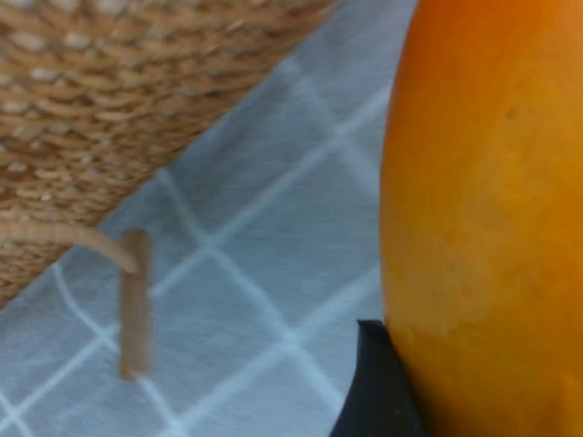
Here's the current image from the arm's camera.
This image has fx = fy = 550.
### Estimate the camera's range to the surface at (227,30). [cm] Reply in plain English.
The surface at (227,30) is at a depth of 11.9 centimetres.

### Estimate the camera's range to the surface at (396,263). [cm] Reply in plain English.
The surface at (396,263) is at a depth of 8.6 centimetres.

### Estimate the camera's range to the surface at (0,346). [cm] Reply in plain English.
The surface at (0,346) is at a depth of 19.0 centimetres.

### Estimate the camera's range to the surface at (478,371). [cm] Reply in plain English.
The surface at (478,371) is at a depth of 7.4 centimetres.

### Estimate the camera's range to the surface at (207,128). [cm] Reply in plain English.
The surface at (207,128) is at a depth of 16.5 centimetres.

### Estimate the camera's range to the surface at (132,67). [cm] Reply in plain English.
The surface at (132,67) is at a depth of 10.6 centimetres.

